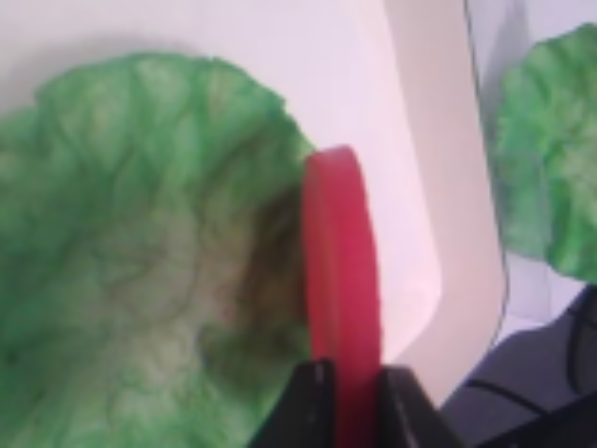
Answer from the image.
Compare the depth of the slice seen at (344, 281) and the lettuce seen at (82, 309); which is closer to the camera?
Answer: Pretty sure it's the slice.
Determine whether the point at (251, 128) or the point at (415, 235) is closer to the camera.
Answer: The point at (251, 128) is the nearer one.
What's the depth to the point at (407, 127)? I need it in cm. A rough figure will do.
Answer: About 24 cm.
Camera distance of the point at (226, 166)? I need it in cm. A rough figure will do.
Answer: It's about 16 cm away.
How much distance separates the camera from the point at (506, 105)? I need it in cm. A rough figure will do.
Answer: About 26 cm.
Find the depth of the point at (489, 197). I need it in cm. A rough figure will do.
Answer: I'd say 24 cm.
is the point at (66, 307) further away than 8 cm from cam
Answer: Yes
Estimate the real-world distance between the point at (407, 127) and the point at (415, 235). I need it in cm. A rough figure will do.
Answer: Straight line: 4 cm.
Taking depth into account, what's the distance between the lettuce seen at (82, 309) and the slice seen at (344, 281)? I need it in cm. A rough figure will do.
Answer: My estimate is 7 cm.
